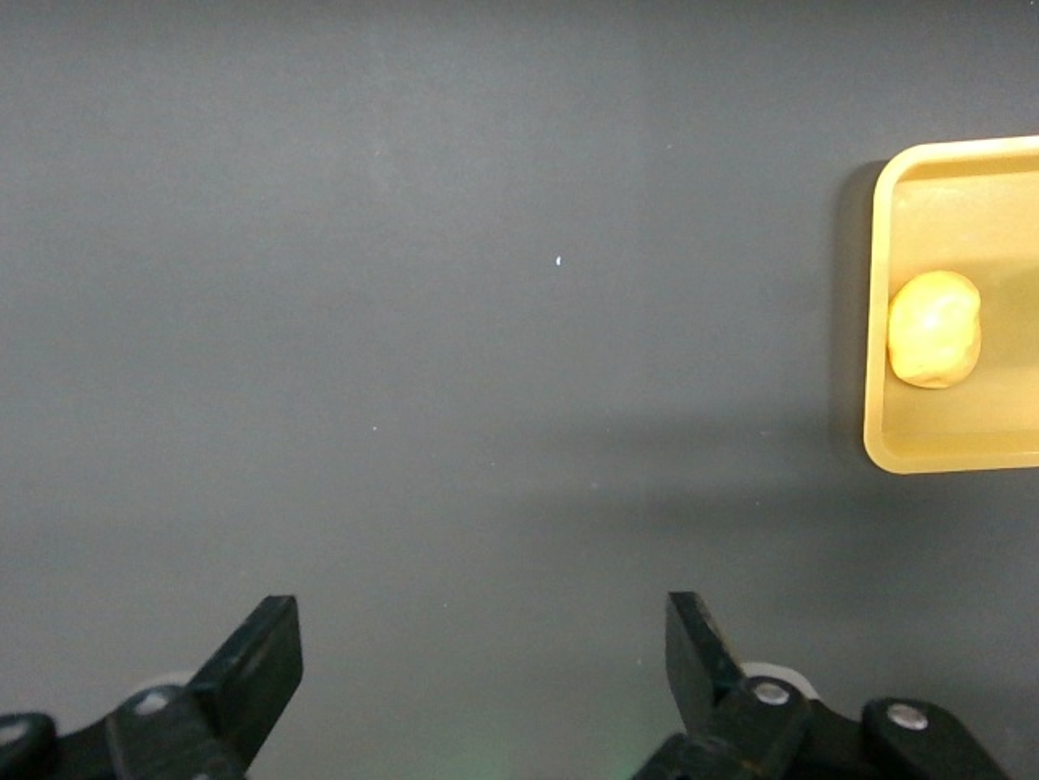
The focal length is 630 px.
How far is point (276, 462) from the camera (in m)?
0.573
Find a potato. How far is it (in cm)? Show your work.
Pixel: (934, 329)
Edge pixels: (934, 272), (934, 389)
Apparent size = 389 − 272 = 117 px
Physical size ≈ 9.2 cm
Depth = focal length × physical size / apparent size = 630 × 9.2 / 117 = 49.5 cm
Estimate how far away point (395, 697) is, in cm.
62.2
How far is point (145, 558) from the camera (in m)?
0.597
